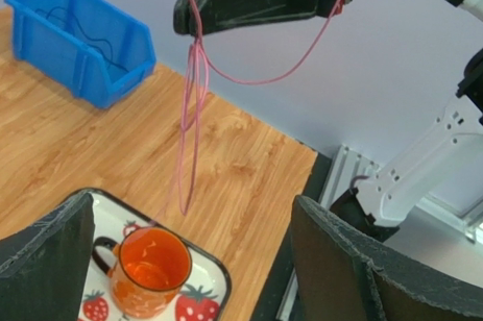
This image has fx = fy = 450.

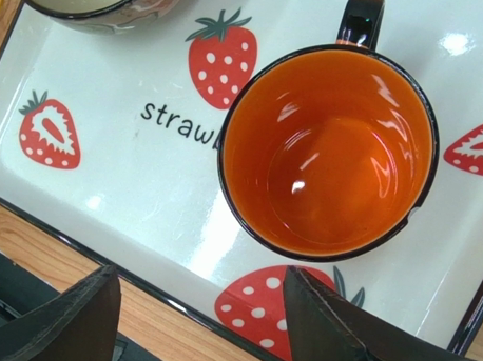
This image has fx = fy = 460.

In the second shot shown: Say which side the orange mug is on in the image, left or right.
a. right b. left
a
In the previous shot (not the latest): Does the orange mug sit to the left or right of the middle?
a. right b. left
b
